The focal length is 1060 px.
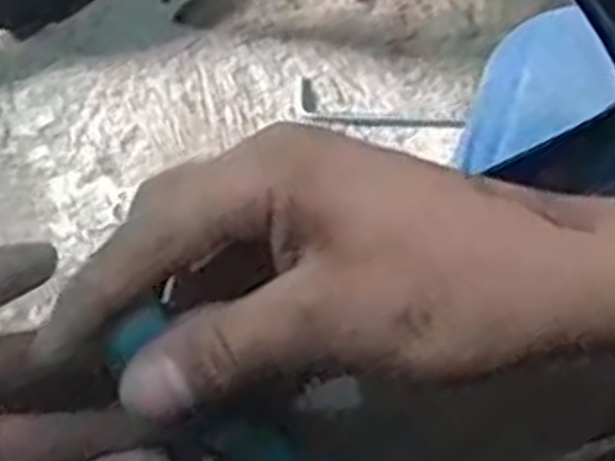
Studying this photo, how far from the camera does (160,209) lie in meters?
0.27

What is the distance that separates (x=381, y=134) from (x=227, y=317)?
498 mm

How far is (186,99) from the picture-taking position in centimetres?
76.3

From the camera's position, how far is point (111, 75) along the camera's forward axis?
763 millimetres

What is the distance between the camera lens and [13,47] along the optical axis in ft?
2.52

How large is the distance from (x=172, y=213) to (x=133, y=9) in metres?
0.55

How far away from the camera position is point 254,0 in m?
0.79

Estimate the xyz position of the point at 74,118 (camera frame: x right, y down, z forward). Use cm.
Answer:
(-16.8, -8.0, 75.0)

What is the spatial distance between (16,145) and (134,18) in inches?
5.23

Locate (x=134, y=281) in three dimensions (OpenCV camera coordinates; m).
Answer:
(-0.044, 0.013, 0.268)

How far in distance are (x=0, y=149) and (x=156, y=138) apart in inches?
4.41

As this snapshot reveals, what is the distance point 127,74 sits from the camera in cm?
76.4

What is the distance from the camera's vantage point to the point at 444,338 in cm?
25.7

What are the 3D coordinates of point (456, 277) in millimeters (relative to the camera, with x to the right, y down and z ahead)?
(34, 11, 257)

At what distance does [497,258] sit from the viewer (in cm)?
25.7

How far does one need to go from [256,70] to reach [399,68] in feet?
0.34

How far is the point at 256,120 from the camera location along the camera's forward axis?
75.9 centimetres

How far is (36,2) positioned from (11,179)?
141 mm
